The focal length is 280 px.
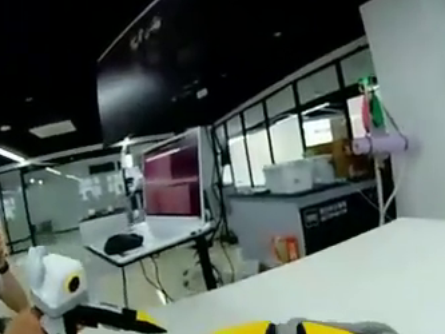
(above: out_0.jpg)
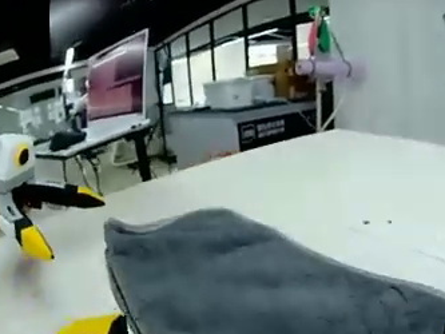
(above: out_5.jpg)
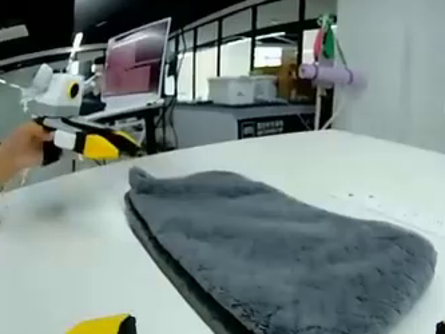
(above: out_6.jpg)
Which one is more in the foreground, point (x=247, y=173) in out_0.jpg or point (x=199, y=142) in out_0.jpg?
Point (x=199, y=142) in out_0.jpg
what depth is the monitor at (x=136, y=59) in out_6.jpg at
Around 0.83 metres
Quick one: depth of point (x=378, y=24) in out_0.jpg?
Around 2.28 metres
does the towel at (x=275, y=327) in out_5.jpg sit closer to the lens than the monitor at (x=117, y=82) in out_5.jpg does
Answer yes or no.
Yes
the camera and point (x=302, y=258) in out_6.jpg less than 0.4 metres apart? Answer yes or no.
Yes
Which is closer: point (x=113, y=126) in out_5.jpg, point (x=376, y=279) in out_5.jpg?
Point (x=376, y=279) in out_5.jpg
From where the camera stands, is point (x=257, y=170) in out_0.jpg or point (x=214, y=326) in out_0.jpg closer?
Point (x=214, y=326) in out_0.jpg
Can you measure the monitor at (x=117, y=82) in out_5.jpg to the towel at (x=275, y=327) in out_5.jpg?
Around 0.78 metres
